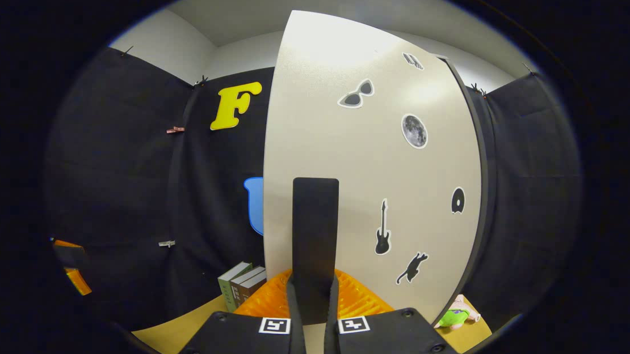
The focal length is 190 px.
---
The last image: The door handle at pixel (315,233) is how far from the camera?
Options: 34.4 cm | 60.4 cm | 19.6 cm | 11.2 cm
11.2 cm
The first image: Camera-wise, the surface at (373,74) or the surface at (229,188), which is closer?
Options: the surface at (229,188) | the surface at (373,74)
the surface at (373,74)
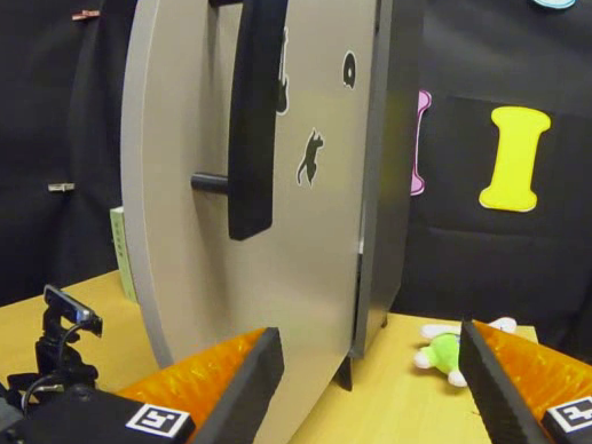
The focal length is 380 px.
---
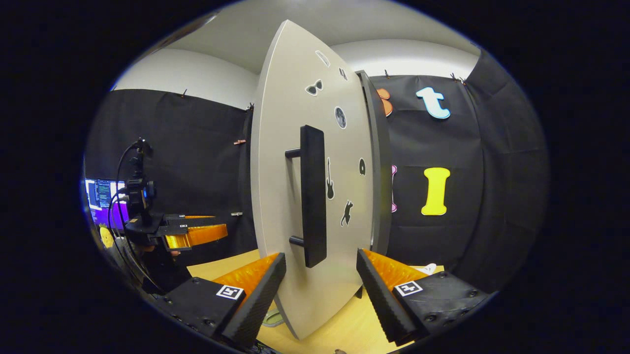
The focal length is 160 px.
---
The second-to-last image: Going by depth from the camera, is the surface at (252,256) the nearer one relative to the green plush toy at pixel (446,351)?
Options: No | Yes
Yes
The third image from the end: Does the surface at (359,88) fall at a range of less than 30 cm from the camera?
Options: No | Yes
Yes
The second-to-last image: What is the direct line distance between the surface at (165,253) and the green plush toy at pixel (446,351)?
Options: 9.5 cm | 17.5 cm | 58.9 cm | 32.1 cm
58.9 cm
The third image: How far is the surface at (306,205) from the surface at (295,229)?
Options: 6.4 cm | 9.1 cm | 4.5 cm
4.5 cm
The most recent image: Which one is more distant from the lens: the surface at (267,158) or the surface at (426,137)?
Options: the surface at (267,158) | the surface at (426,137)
the surface at (426,137)
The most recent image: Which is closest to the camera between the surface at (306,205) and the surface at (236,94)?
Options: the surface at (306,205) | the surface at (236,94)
the surface at (306,205)
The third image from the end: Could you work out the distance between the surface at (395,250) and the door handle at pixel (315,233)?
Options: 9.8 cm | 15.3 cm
9.8 cm
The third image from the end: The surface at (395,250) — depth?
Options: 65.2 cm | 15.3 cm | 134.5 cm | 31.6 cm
15.3 cm
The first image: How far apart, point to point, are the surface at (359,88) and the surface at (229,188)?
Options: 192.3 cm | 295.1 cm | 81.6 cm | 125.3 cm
81.6 cm
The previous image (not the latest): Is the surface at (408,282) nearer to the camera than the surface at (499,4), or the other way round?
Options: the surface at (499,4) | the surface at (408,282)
the surface at (499,4)
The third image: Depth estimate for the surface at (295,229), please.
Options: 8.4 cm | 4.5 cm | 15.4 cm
15.4 cm
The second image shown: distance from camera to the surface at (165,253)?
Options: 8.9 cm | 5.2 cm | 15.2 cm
15.2 cm
